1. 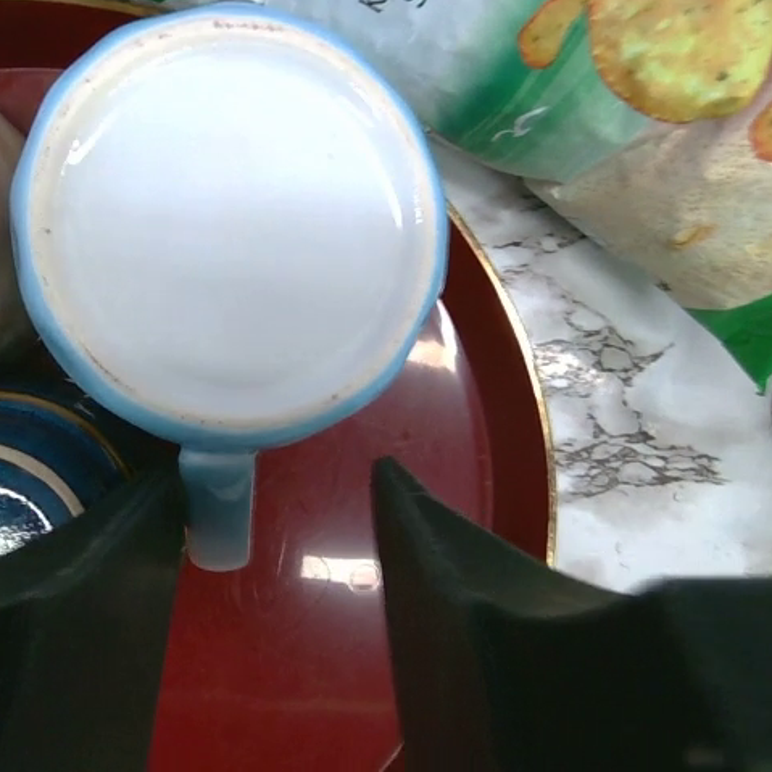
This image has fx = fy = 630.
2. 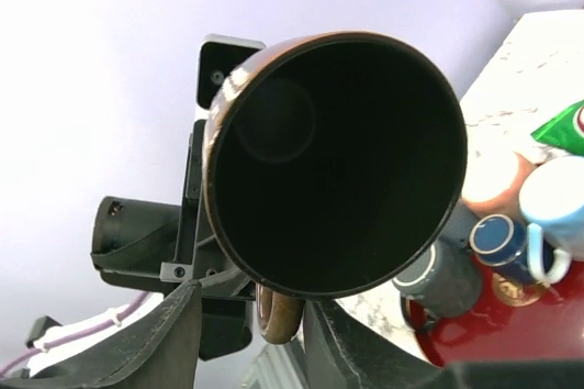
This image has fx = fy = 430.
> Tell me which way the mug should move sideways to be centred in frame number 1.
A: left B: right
B: right
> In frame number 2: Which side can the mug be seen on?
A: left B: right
B: right
